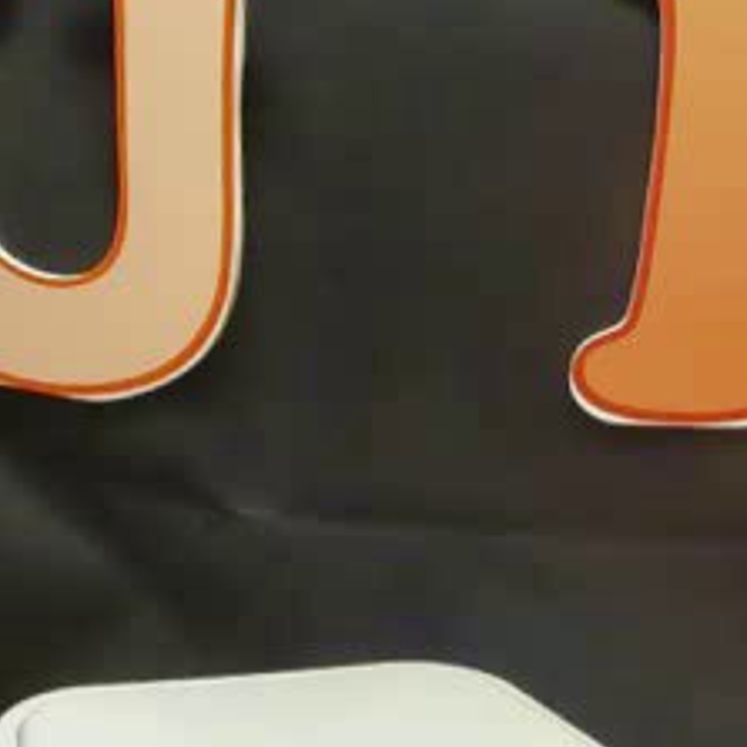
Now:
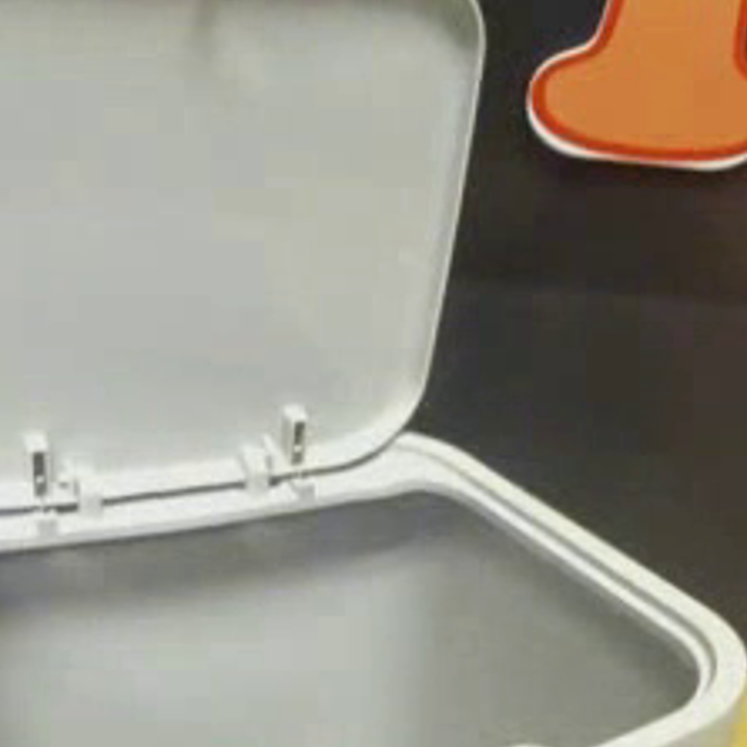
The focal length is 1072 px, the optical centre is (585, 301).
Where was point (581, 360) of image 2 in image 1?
[641, 604]
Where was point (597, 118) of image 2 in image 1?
[635, 390]
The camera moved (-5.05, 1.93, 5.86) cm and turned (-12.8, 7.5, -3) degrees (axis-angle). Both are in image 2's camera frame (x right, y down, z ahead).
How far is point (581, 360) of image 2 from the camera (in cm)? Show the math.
Same point in image 1: (641, 604)
Lens distortion: too large to triangulate
Depth ≈ 54.7 cm
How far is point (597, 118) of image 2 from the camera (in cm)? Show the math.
Same point in image 1: (635, 390)
Lens distortion: too large to triangulate
Depth ≈ 49.1 cm
